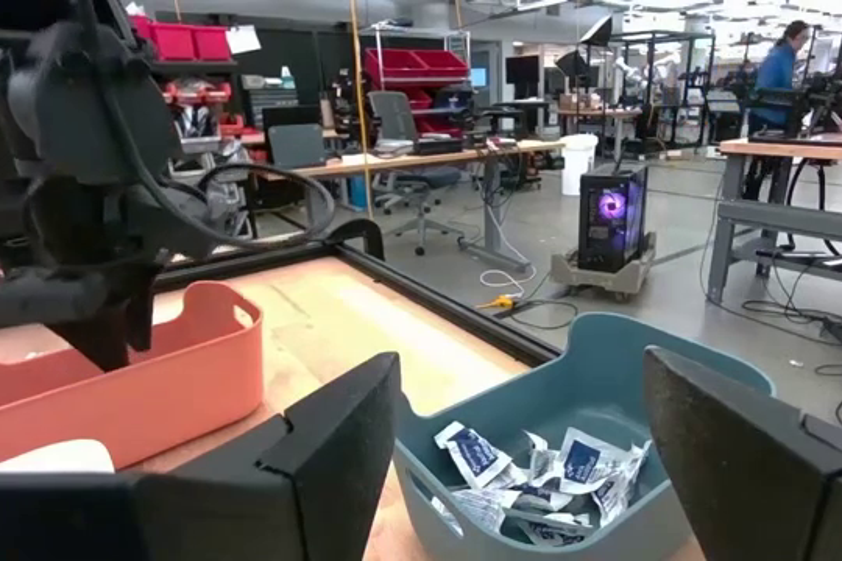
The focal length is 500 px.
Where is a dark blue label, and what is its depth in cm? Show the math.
Location: (583, 454)
Opposite edges: (572, 480), (588, 446)
Span in the image = sqrt((588 - 572)^2 + (480 - 446)^2) = 38 px
True span: about 2.2 cm
Distance = focal length * true span / span in the image = 500 * 2.2 / 38 = 28.9 cm
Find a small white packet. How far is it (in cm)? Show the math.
Location: (479, 458)
Opposite edges: (446, 428), (495, 476)
Span in the image = sqrt((495 - 446)^2 + (476 - 428)^2) = 69 px
True span: about 4.0 cm
Distance = focal length * true span / span in the image = 500 * 4.0 / 69 = 29.0 cm
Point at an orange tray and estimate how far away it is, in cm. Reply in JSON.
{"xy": [47, 399], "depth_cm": 29.0}
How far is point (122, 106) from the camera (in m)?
0.256
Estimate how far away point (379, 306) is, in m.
0.598
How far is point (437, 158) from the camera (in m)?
2.856
